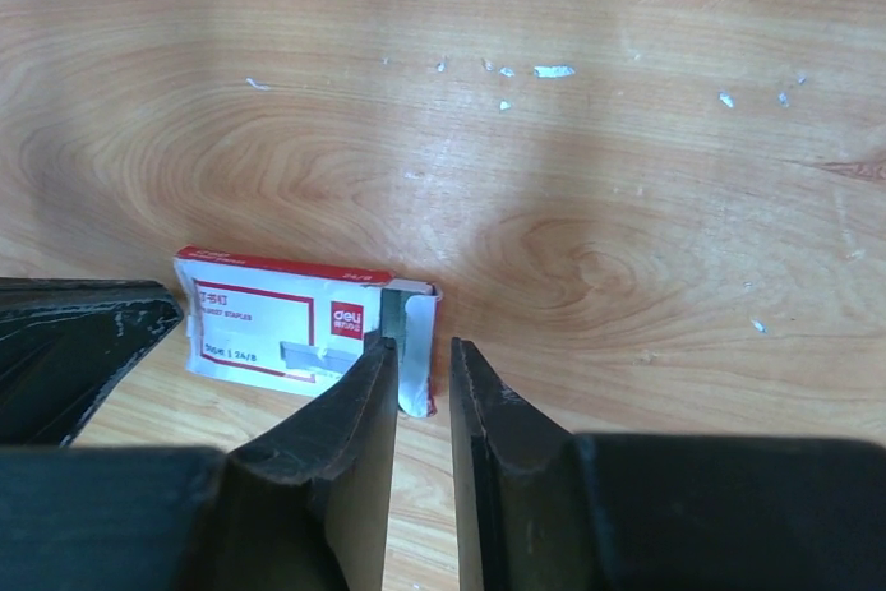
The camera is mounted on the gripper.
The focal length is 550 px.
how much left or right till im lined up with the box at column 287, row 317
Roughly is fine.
My estimate is 3 cm to the left.
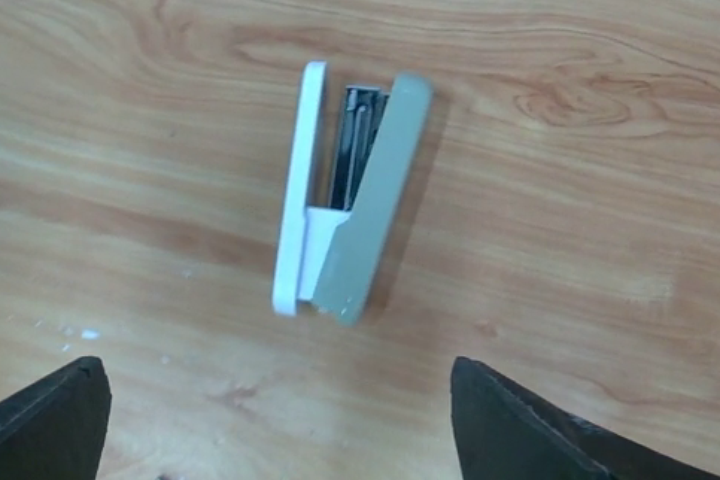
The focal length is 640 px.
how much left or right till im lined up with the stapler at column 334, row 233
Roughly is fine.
My estimate is 3 cm to the right.
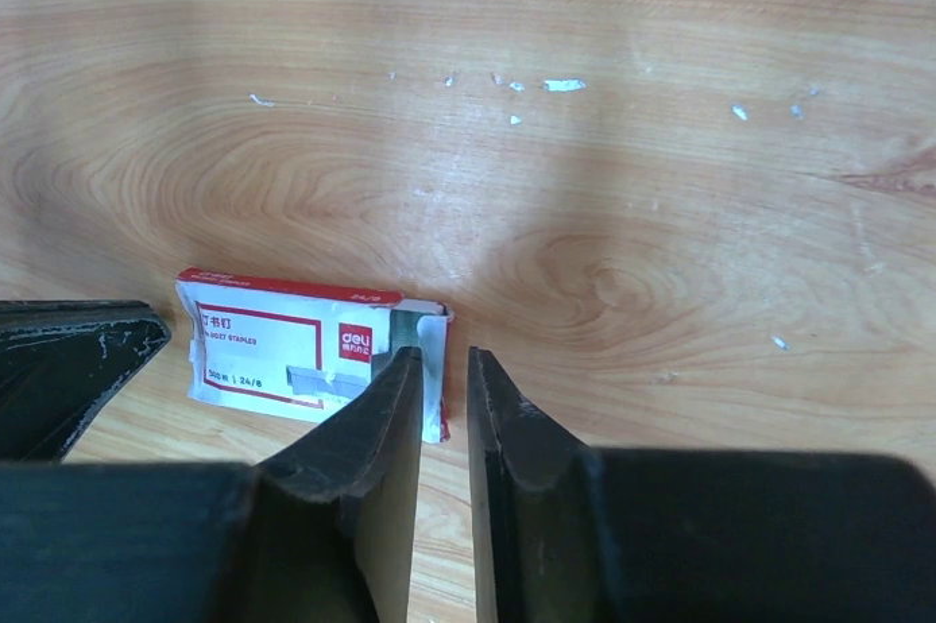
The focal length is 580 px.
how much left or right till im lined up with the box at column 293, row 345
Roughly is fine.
My estimate is 4 cm to the left.
